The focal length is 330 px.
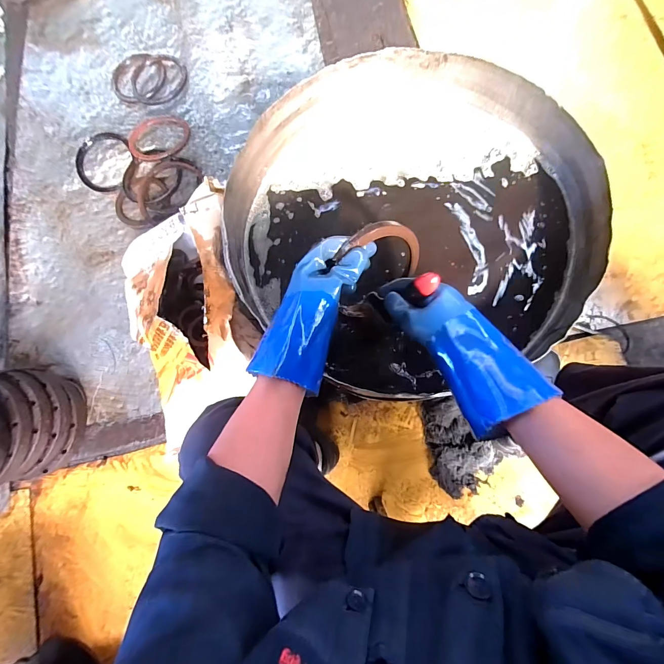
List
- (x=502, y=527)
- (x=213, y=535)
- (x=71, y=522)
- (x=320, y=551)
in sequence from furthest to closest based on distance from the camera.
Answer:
(x=71, y=522) > (x=502, y=527) > (x=320, y=551) > (x=213, y=535)

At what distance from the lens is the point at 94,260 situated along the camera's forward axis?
86.4 centimetres

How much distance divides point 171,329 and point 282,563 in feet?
1.329

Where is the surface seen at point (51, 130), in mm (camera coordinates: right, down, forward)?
(-745, -535, 887)

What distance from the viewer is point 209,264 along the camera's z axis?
1.898 ft

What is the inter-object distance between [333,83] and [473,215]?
1.033ft

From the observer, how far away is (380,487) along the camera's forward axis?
2.522 feet

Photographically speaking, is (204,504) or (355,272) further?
(355,272)

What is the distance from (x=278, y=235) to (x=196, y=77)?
70.3 centimetres

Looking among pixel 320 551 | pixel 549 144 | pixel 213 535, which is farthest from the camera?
pixel 549 144

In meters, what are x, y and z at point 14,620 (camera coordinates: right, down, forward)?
(-0.722, 0.658, 0.760)

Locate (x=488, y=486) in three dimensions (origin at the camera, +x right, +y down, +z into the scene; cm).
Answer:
(35.3, 34.9, 75.3)

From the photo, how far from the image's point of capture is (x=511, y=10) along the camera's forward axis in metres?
0.983

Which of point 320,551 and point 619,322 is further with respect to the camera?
point 619,322

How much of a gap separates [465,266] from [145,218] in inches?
31.24

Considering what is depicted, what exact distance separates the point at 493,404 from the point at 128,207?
978 millimetres

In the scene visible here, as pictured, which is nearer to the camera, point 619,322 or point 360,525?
point 360,525

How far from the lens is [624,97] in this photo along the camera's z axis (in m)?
0.873

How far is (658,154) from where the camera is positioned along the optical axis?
0.839 metres

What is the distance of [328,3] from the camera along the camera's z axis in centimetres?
95.9

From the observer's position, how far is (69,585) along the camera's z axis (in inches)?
29.95

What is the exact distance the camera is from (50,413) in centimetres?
70.0

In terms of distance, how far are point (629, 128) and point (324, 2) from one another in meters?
0.898
